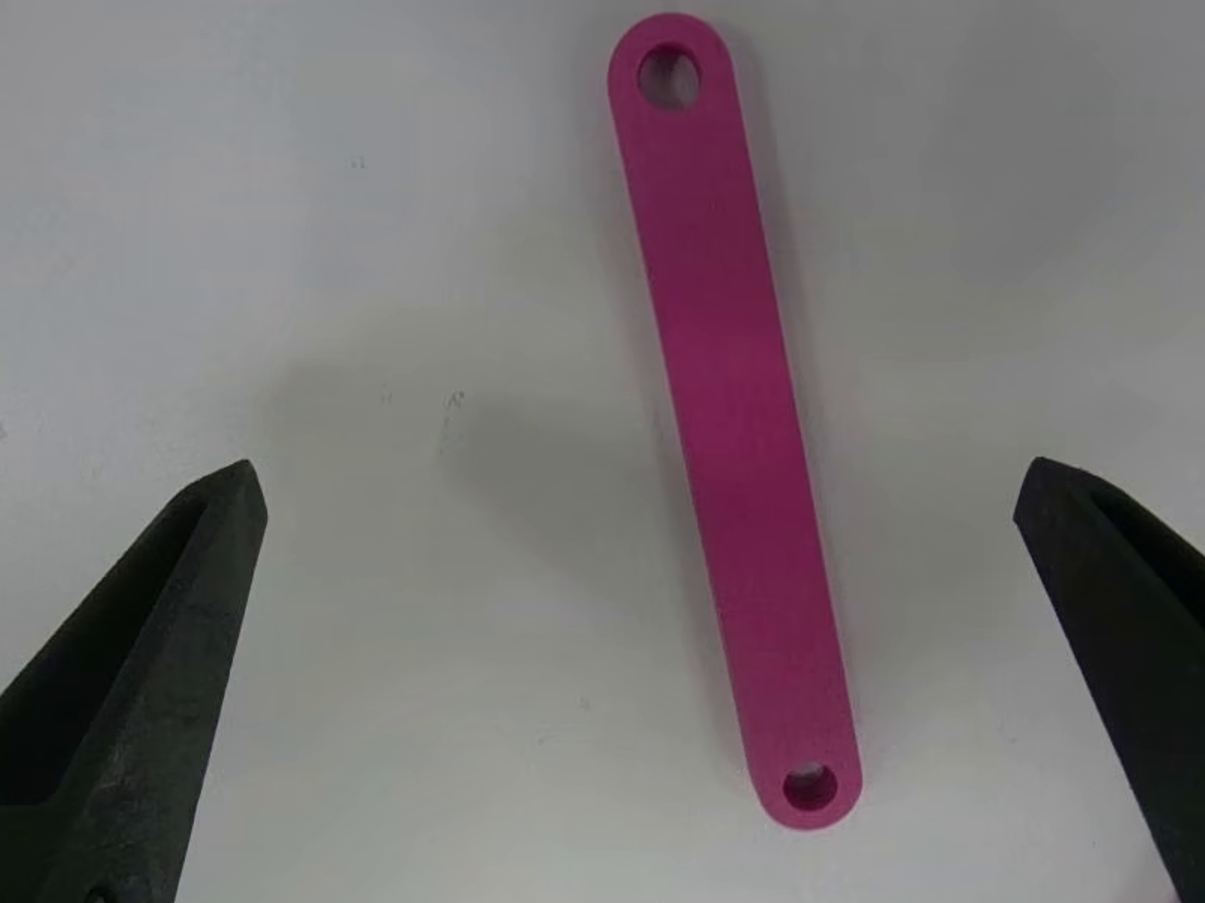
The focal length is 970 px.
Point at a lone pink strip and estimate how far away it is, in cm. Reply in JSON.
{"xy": [733, 436], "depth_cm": 14.9}
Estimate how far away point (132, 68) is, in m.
0.142
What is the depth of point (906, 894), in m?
0.174
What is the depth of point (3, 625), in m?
0.163
